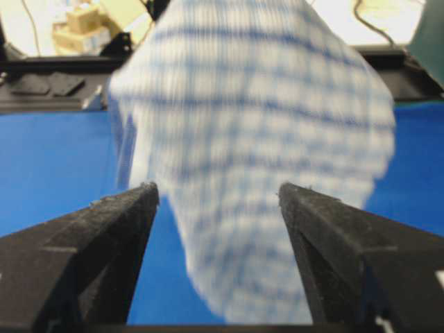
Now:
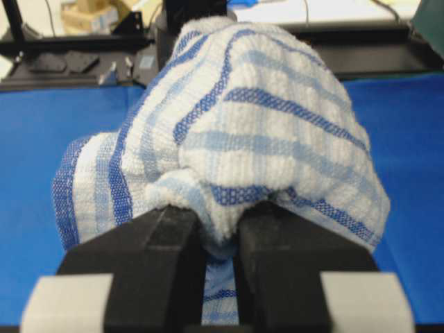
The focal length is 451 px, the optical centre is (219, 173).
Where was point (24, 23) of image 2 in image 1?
[8, 42]
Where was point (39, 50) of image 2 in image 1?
[23, 71]
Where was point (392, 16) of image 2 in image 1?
[386, 42]
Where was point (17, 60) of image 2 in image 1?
[0, 80]
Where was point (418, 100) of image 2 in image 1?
[417, 129]
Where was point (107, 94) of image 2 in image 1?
[90, 119]
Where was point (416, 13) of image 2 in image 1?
[412, 39]
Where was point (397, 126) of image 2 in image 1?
[396, 157]
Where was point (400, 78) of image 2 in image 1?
[398, 106]
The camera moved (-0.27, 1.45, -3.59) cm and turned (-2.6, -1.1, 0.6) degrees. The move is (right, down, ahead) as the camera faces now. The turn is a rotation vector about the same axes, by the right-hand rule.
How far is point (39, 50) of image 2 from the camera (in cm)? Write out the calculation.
Match in image 1: (23, 71)
Lens distortion: small
With the camera's turn undone = (23, 71) rotated by (2.6, 1.1, -0.6) degrees = (30, 52)
Shift in x = 30 - 39 = -9 px, too small to triangulate
Estimated depth ≈ 81.0 cm
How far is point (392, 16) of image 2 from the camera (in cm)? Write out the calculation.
Match in image 1: (386, 42)
Lens distortion: small
With the camera's turn undone = (386, 42) rotated by (2.6, 1.1, -0.6) degrees = (397, 17)
Shift in x = 397 - 392 = 5 px, too small to triangulate
Estimated depth ≈ 93.9 cm
